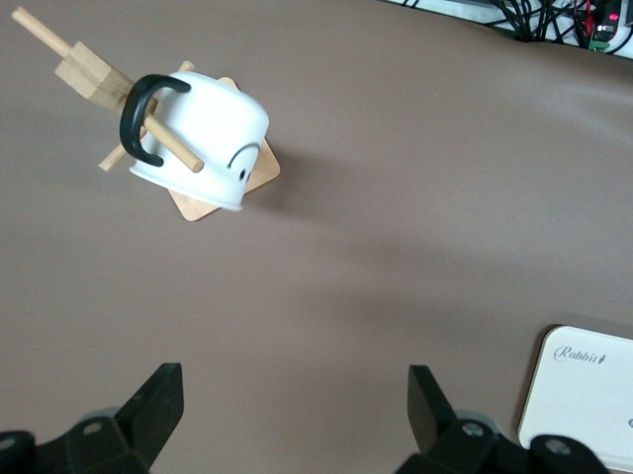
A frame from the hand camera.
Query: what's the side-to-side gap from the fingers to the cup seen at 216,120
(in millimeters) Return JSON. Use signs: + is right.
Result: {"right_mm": -68}
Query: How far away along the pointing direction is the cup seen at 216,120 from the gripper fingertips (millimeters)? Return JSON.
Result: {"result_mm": 136}
